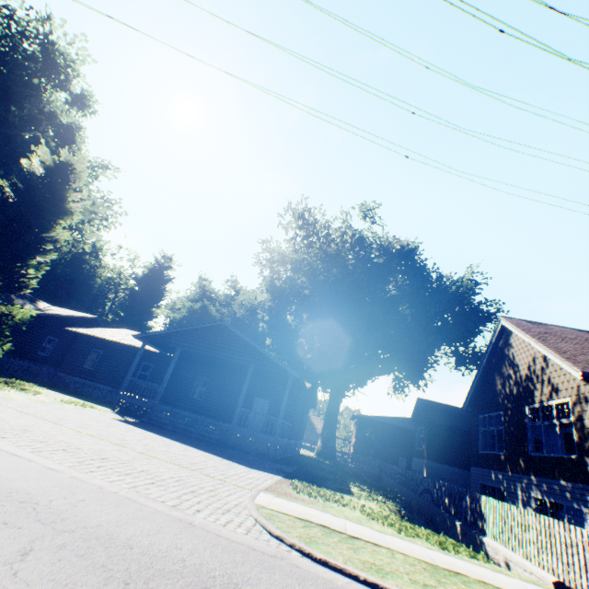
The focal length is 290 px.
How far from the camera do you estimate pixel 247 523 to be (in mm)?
4883

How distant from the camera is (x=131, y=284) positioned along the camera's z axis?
2133 inches

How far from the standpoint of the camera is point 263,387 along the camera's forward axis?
22062 millimetres

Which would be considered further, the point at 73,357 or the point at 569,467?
the point at 73,357

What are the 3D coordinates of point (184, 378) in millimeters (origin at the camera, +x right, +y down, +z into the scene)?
(-8618, 6599, 23078)

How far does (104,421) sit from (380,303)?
27361mm

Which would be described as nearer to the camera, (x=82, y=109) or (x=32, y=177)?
(x=32, y=177)

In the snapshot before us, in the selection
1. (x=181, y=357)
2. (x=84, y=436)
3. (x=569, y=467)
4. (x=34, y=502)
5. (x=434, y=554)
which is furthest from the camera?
(x=181, y=357)

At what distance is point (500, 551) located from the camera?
31.0ft

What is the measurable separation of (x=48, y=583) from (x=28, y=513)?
1.36 m

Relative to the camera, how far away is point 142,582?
2658 mm

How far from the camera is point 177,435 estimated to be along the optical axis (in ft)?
47.1

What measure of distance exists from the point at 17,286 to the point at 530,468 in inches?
1053

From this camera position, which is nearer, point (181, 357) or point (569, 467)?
point (569, 467)

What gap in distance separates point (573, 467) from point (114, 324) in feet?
178

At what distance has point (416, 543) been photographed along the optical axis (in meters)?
6.46

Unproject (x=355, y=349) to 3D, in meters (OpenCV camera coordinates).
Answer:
(7.27, 6.51, 35.00)

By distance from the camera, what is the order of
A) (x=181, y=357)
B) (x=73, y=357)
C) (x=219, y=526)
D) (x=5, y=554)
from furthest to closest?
(x=73, y=357), (x=181, y=357), (x=219, y=526), (x=5, y=554)

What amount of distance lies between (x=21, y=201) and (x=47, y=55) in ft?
114

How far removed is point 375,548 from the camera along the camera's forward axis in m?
5.25

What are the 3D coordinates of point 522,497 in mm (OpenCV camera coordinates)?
(9898, 8818, 12797)

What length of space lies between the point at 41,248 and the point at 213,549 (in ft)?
64.1

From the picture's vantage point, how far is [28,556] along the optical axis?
2.56 metres
